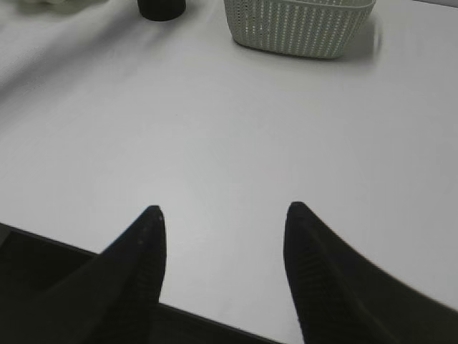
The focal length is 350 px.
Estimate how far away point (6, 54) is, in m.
0.514
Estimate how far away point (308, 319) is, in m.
0.097
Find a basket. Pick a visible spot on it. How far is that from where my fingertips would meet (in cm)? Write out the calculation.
Where the fingertips would meet: pixel (227, 232), depth ≈ 12.1 cm
Basket: pixel (299, 28), depth ≈ 46.8 cm
Ahead = object depth − fingertip depth = 46.8 − 12.1 = 34.7 cm
Right of the fingertips ≈ 9.3 cm
Down from the fingertips ≈ -19.8 cm
Distance = √(ahead² + right² + down²) = √(34.7² + 9.3² + (-19.8)²) = 41.0 cm
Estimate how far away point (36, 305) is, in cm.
6.6
